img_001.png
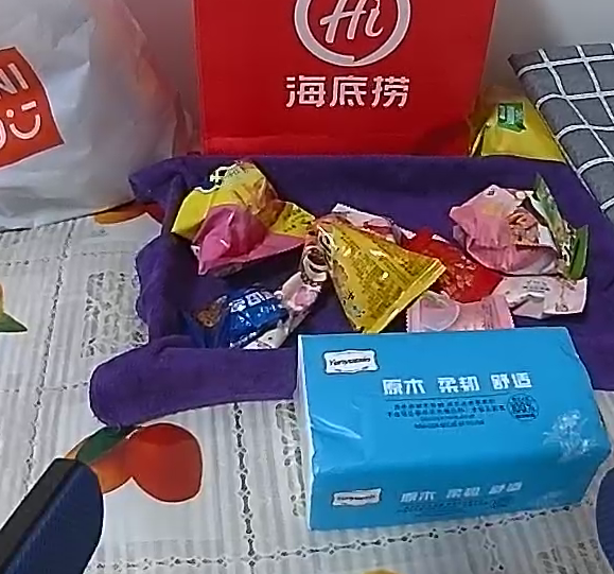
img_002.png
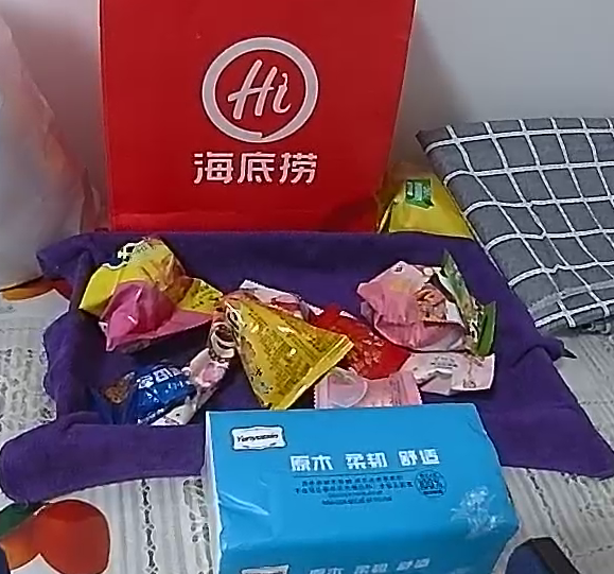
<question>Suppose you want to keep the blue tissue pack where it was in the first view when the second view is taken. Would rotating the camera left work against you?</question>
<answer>No</answer>
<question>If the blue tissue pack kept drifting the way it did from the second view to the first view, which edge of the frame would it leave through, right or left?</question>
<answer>Right</answer>
